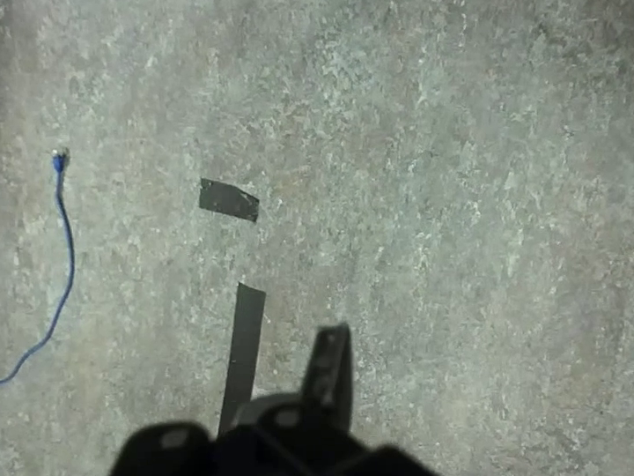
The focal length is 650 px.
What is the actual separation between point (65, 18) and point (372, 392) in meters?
0.751

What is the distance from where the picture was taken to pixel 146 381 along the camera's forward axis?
1205 millimetres

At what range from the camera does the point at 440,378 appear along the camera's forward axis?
991 mm

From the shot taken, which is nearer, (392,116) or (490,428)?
(392,116)

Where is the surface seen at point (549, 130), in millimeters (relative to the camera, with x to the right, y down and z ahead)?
(311, -143, 840)

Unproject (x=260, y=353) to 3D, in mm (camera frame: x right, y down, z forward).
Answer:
(-94, 195, 1101)

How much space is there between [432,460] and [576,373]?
11.24 inches

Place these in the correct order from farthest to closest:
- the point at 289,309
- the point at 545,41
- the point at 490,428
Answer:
1. the point at 289,309
2. the point at 490,428
3. the point at 545,41

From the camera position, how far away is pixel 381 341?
39.81 inches

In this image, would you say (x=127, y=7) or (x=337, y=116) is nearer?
(x=337, y=116)

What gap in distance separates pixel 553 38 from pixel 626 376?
48.4cm

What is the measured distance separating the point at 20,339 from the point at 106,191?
375 millimetres

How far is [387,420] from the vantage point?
104.6 cm

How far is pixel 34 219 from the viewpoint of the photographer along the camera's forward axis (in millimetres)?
1189

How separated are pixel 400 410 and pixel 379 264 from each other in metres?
0.250

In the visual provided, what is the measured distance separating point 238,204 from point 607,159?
552 mm

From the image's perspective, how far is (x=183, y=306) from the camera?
113.1cm

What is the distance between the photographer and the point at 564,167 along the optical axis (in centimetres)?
84.3

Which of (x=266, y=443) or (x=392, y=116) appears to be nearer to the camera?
(x=266, y=443)

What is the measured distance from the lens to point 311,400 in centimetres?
12.3

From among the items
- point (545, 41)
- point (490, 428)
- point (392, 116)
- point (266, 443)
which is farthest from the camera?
point (490, 428)

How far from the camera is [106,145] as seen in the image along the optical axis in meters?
1.098

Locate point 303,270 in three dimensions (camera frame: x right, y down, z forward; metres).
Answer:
(-0.020, 0.051, 1.030)
